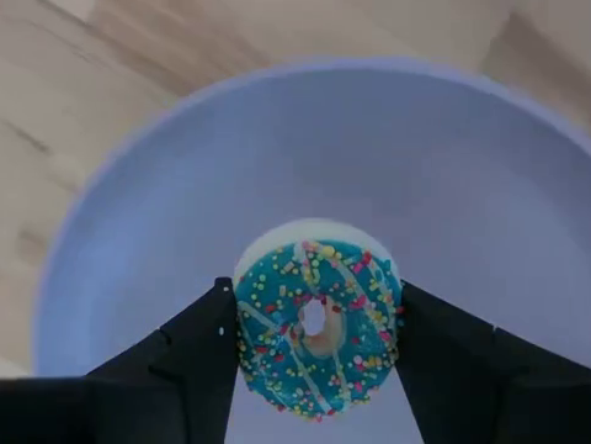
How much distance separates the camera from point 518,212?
0.117 m

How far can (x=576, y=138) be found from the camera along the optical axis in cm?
10.8

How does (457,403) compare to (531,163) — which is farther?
(531,163)

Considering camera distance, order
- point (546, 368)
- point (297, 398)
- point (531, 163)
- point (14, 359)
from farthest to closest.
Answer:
point (14, 359)
point (531, 163)
point (297, 398)
point (546, 368)

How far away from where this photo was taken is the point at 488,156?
114mm

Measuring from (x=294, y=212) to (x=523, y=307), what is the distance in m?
0.075

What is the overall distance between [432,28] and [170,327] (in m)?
0.113

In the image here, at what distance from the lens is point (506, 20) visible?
0.122 m

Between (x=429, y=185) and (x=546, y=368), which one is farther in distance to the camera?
(x=429, y=185)

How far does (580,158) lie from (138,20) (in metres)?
0.136

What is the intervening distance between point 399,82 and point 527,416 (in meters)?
0.082

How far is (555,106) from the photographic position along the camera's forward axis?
0.126 meters

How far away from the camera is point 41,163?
0.138 metres

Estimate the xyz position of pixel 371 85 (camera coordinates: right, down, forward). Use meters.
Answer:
(0.020, -0.036, 0.108)

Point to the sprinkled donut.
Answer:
(315, 317)

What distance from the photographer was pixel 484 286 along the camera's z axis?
0.406 ft

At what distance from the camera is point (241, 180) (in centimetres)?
12.7

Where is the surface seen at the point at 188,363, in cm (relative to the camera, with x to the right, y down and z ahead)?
(-1.7, 2.2, 6.2)
